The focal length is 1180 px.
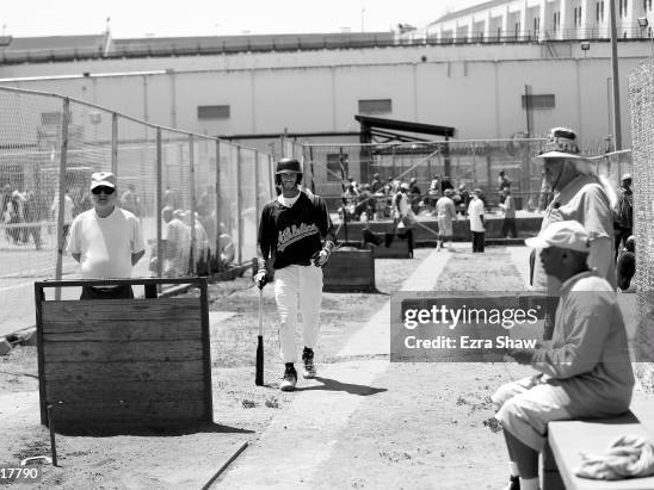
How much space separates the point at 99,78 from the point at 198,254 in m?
42.5

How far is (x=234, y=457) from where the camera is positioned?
23.7 feet

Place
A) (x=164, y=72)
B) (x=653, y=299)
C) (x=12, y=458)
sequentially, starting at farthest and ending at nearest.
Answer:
(x=164, y=72) > (x=653, y=299) > (x=12, y=458)

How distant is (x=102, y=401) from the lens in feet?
26.9

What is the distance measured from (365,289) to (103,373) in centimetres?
1095

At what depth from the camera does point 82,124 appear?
13612mm

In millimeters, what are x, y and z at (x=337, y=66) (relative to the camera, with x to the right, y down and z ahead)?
(525, -9261, 61282)

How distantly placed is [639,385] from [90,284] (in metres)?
4.25

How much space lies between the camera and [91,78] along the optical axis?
60.9 metres

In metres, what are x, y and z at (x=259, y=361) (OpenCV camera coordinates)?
(-0.57, 0.98, 9.93)

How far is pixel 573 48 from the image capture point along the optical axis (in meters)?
66.2

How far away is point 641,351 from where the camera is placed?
918 centimetres

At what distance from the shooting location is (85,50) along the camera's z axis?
76.3 m

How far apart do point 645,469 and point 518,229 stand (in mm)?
31189

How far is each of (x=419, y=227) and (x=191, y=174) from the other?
53.2 feet

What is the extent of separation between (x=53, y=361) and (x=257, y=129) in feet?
174

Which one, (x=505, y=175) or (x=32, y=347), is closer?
(x=32, y=347)

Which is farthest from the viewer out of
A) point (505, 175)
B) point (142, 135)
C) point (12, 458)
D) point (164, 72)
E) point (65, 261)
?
point (164, 72)

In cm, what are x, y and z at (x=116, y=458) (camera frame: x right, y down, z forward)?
(-129, 131, 726)

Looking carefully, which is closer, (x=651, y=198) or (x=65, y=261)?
(x=651, y=198)

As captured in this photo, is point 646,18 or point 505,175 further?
point 646,18

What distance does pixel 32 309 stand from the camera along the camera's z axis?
13400 millimetres

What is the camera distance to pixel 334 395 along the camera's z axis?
30.5 ft
